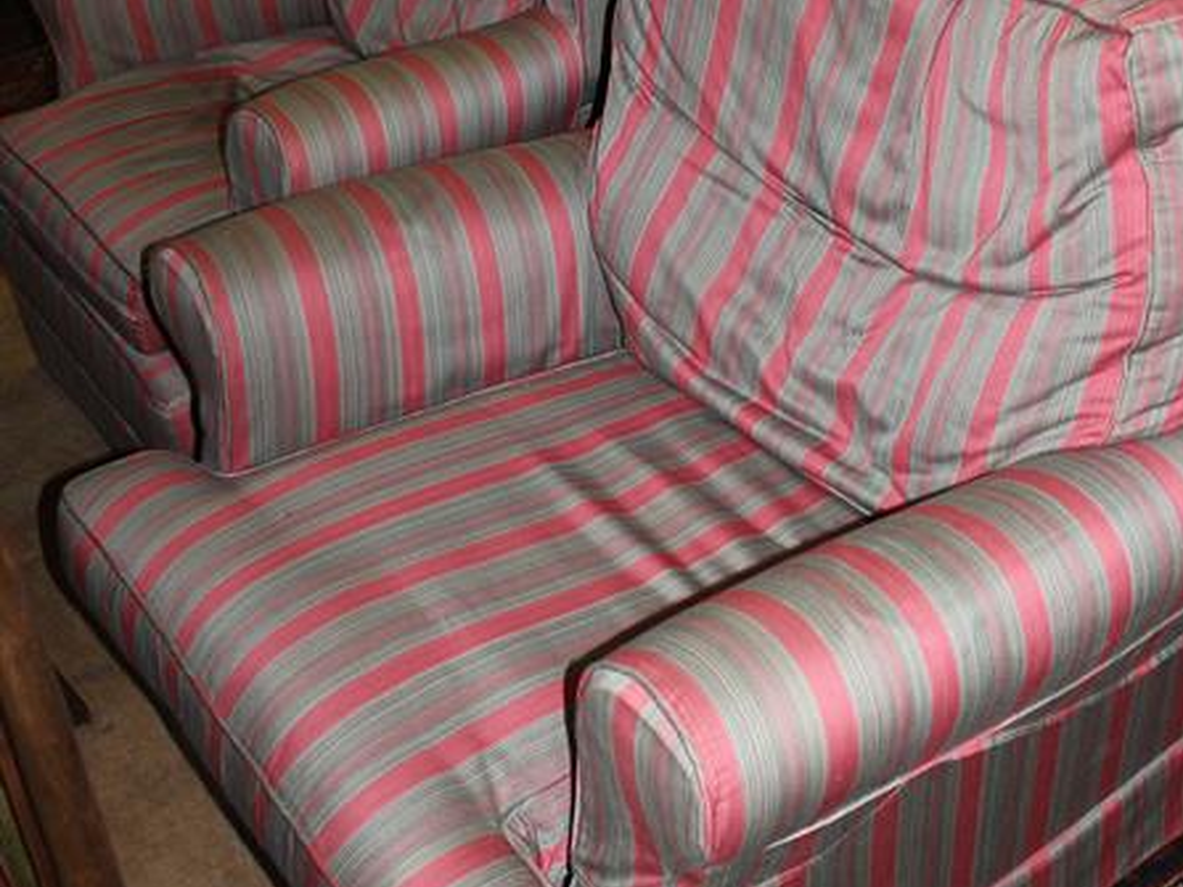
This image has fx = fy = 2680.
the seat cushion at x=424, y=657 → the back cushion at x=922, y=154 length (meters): 0.65
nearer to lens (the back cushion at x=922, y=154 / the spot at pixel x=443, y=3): back cushion at x=922, y=154
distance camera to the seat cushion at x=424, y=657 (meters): 2.45
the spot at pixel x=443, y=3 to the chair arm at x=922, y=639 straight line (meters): 1.35
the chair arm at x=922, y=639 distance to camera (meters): 2.20
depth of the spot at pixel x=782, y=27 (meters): 2.57
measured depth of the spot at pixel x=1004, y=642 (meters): 2.24
